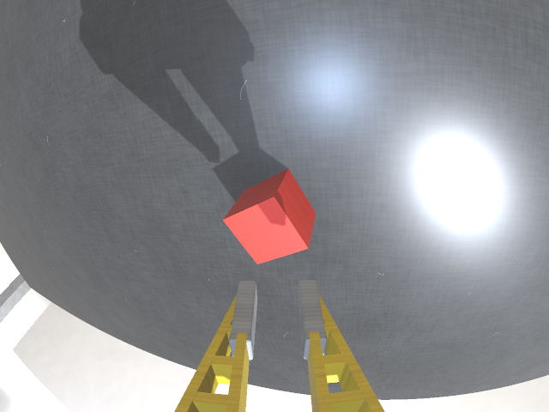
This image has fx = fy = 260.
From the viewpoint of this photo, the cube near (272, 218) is 144 mm away.
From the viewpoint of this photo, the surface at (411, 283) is 191 mm away.
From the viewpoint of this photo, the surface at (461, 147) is 128 mm away.
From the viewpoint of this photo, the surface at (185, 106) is 161 mm away.
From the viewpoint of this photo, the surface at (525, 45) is 82 mm away.
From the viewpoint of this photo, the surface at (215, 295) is 263 mm away.
